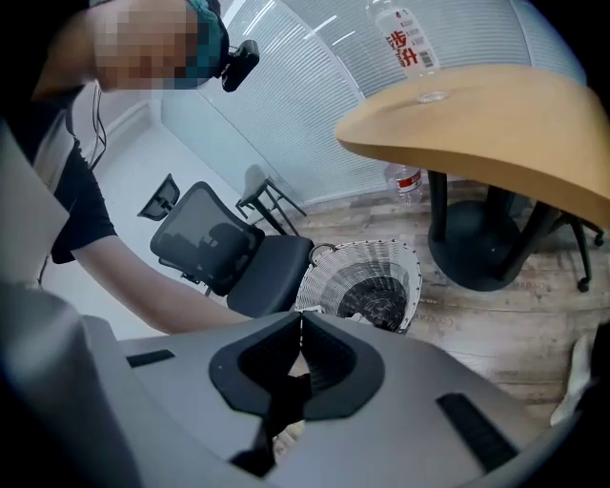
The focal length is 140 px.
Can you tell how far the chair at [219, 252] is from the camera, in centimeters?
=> 80.5
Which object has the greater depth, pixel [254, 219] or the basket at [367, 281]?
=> pixel [254, 219]
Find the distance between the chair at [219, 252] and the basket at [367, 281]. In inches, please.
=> 33.8
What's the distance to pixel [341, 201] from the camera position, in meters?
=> 1.405
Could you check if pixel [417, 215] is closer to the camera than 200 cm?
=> Yes.
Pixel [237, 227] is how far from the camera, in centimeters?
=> 84.7
